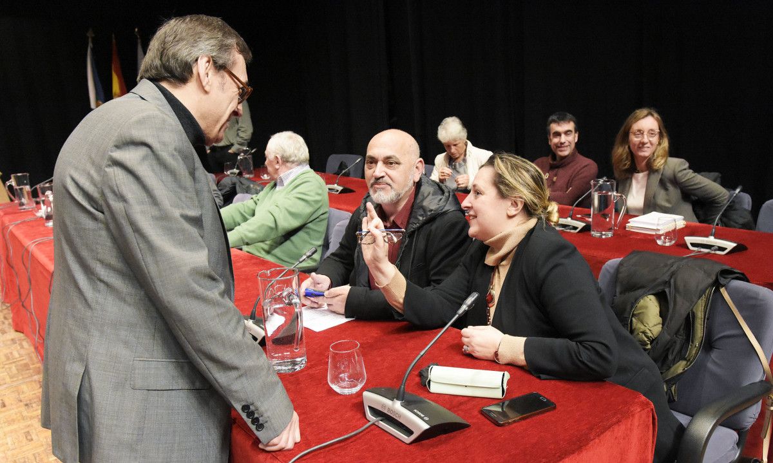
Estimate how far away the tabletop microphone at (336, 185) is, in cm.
443.2
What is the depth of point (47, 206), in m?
3.666
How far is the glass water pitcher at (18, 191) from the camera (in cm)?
424.6
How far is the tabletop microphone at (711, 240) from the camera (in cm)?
258.8
